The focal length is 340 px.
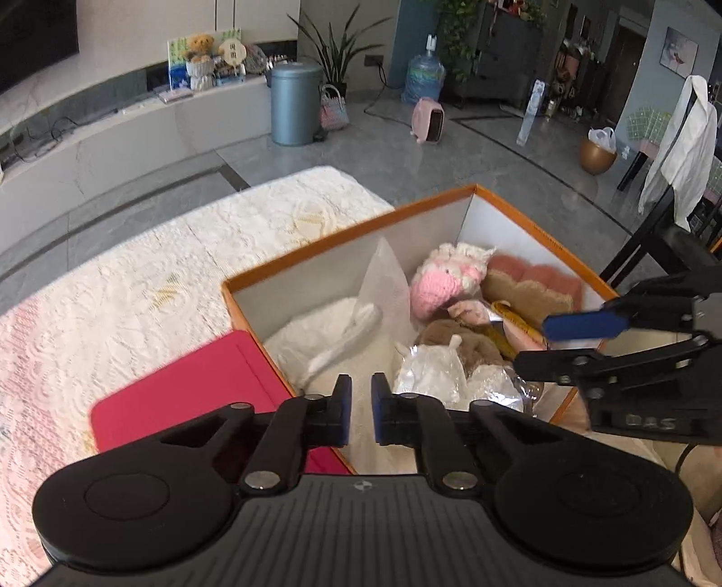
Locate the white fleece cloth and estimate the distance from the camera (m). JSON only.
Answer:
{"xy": [315, 334], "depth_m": 0.278}

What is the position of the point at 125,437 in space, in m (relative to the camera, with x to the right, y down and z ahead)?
(-0.122, 0.070, 0.131)

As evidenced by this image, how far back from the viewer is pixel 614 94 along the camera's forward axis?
3.333 m

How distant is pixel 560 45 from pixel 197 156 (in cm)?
456.7

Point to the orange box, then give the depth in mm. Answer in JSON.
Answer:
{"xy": [356, 240], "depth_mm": 273}

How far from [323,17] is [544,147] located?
5.780 ft

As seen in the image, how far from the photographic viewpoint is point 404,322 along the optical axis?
0.333 meters

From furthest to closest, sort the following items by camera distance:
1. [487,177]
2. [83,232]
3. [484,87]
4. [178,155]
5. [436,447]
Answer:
1. [484,87]
2. [487,177]
3. [178,155]
4. [83,232]
5. [436,447]

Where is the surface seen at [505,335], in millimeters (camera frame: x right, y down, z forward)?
(130, 31, 285)

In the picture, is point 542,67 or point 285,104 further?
point 542,67

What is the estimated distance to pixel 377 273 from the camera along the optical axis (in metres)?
0.307

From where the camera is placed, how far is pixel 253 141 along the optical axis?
4.949ft

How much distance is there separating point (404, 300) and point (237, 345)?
190 mm

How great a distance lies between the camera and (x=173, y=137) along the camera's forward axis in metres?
1.220

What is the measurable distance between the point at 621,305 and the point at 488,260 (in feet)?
0.572

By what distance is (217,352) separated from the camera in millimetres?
173

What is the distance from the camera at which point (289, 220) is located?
439mm

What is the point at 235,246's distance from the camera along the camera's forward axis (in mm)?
396

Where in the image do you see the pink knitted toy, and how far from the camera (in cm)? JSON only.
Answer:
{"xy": [444, 282], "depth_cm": 30.3}

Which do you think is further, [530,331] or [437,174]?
[437,174]
